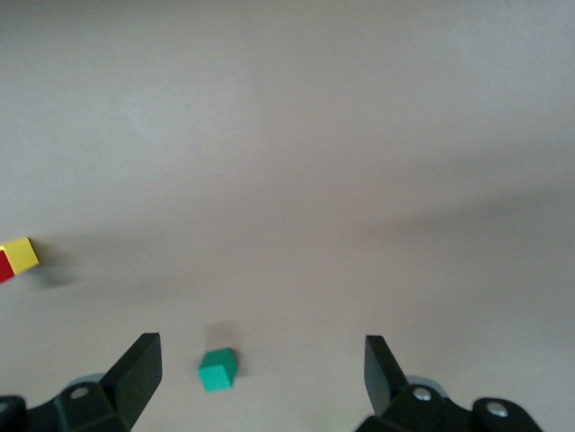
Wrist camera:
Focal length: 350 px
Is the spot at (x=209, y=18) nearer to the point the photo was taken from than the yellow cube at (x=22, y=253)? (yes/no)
Yes
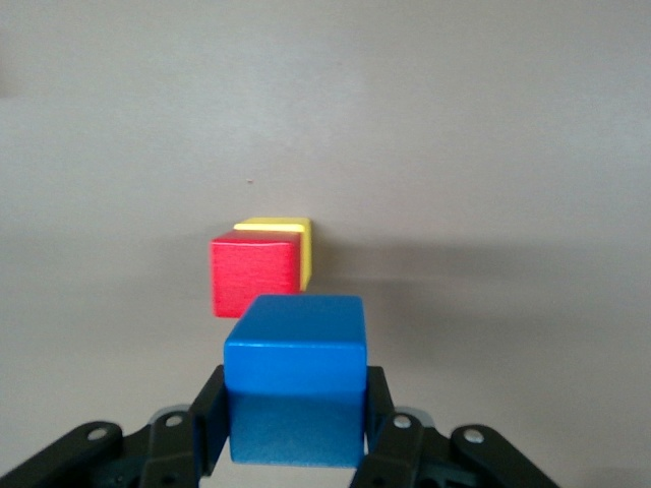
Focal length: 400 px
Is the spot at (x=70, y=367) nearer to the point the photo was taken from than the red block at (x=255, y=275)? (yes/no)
No
